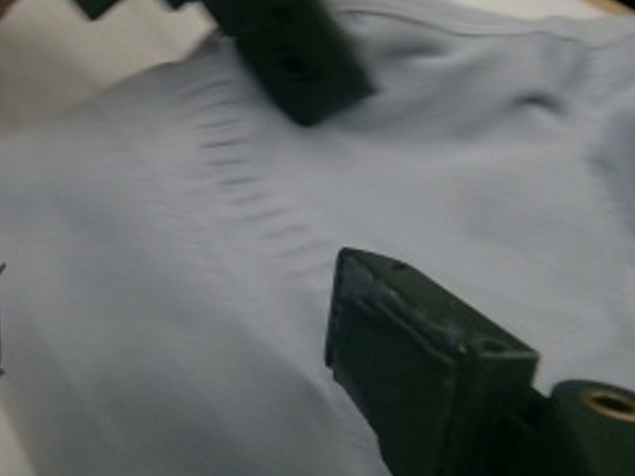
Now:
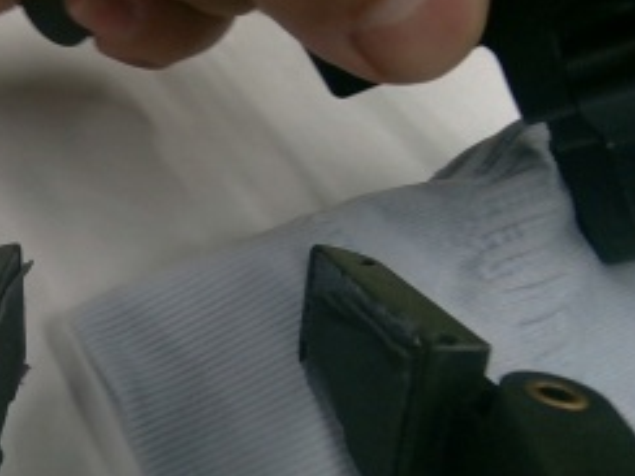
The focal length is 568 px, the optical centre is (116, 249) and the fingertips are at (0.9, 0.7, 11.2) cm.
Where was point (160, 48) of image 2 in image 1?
out of view
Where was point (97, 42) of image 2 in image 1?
out of view
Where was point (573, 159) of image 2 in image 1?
[246, 42]
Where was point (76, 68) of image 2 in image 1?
out of view
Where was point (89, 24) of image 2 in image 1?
out of view
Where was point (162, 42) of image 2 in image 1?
out of view
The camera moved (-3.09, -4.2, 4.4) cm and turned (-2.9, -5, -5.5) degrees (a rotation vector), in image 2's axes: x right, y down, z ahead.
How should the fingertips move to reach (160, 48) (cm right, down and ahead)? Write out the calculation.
In image 1: out of view, so can't triangulate
Depth ~ 12.1 cm
Right of the camera = (x - centre x) * depth / focal length = (160 - 116) * 12.1 / 568 = 0.9 cm
Down from the camera = (y - centre y) * depth / focal length = (48 - 249) * 12.1 / 568 = -4.3 cm
From the fingertips = (right, down, depth) - fingertips = (0.9, -4.3, 12.1) - (0.9, 0.7, 11.2) = (0.0, -5.0, 0.9) cm
Would closing now pinch that exact spot? no
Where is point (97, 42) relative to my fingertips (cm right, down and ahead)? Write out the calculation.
In image 1: out of view, so can't triangulate
Depth ~ 12.6 cm
Right of the camera = (x - centre x) * depth / focal length = (97 - 116) * 12.6 / 568 = -0.4 cm
Down from the camera = (y - centre y) * depth / focal length = (42 - 249) * 12.6 / 568 = -4.6 cm
From the fingertips = (right, down, depth) - fingertips = (-0.4, -4.6, 12.6) - (0.9, 0.7, 11.2) = (-1.3, -5.3, 1.4) cm
Would closing now pinch that exact spot? no
